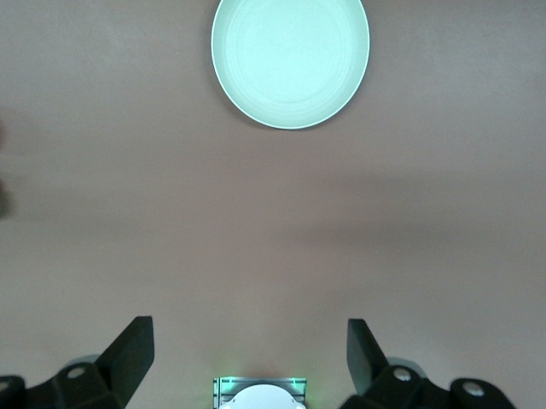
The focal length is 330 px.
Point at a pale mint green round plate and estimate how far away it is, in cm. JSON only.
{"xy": [291, 57], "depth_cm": 49.0}
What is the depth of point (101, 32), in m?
0.471
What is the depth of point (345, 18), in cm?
47.4
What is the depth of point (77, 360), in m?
0.651
